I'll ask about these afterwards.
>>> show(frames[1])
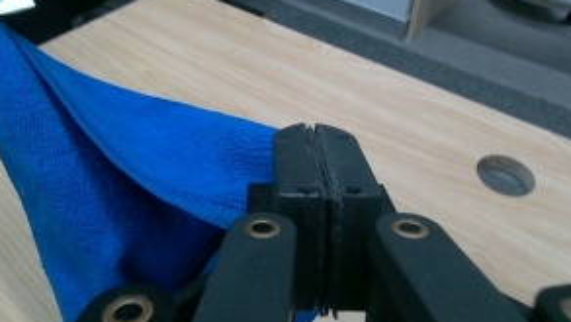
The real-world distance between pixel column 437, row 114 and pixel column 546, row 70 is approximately 127.8 cm.
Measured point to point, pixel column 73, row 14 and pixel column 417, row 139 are 159.2 cm apart.
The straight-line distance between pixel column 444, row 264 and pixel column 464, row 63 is 159.7 cm.
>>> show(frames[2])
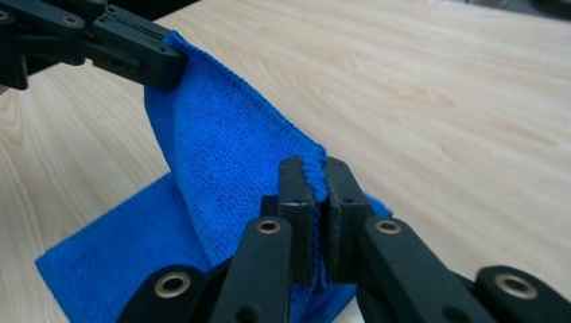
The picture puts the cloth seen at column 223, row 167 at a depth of 11.0 cm.
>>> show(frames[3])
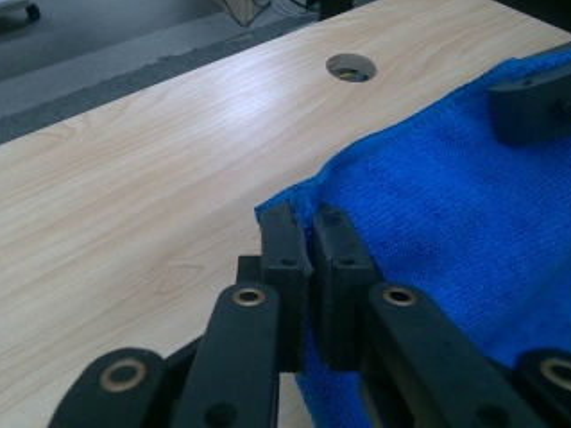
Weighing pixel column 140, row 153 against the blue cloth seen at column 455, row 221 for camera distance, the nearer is the blue cloth seen at column 455, row 221.
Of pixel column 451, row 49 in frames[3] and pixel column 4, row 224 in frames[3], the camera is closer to pixel column 4, row 224 in frames[3].
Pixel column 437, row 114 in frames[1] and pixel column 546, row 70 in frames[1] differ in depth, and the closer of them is pixel column 437, row 114 in frames[1].
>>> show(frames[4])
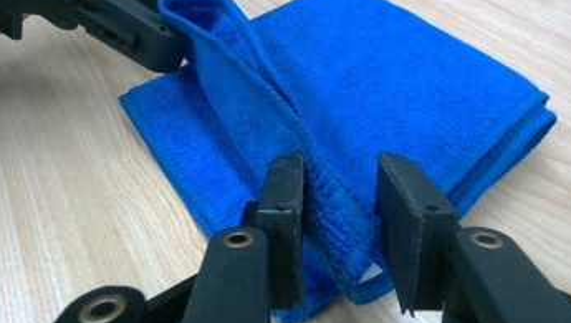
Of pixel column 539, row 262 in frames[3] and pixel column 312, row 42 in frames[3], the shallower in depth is pixel column 539, row 262 in frames[3].
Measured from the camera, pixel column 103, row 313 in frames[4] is 5.7 cm away.
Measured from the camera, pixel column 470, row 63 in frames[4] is 15.4 cm away.
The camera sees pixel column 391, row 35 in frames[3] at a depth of 42.5 cm.
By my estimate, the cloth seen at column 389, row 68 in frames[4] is 16.3 cm from the camera.
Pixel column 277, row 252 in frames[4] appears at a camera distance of 7.1 cm.
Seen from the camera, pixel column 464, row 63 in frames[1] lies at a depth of 149.4 cm.
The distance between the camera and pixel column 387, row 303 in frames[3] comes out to 6.7 cm.
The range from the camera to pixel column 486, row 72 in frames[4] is 14.9 cm.
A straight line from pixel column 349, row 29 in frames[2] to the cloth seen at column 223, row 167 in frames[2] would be 30.1 cm long.
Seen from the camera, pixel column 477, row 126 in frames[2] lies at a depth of 22.4 cm.
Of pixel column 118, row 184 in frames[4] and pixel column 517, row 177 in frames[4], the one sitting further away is pixel column 118, row 184 in frames[4].
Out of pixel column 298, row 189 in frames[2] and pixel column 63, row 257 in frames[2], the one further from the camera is pixel column 63, row 257 in frames[2].
